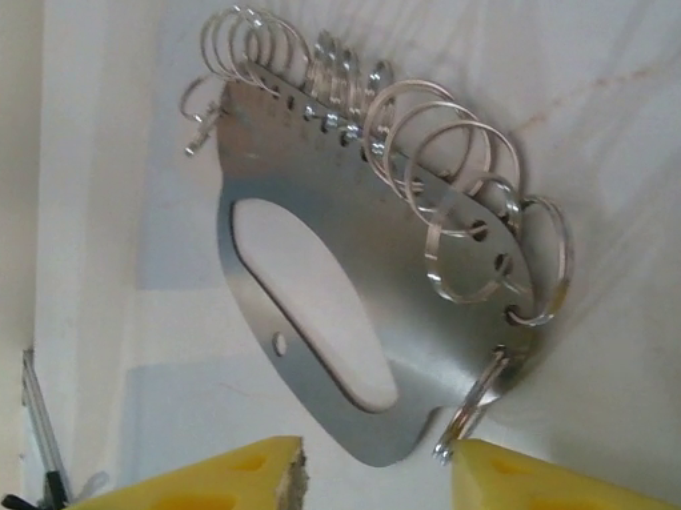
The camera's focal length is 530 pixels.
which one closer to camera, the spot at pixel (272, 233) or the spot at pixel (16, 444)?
The spot at pixel (272, 233)
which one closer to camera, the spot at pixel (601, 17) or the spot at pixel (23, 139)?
The spot at pixel (601, 17)
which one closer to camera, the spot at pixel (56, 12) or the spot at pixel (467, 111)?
The spot at pixel (467, 111)
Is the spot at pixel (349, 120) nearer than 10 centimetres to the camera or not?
Nope
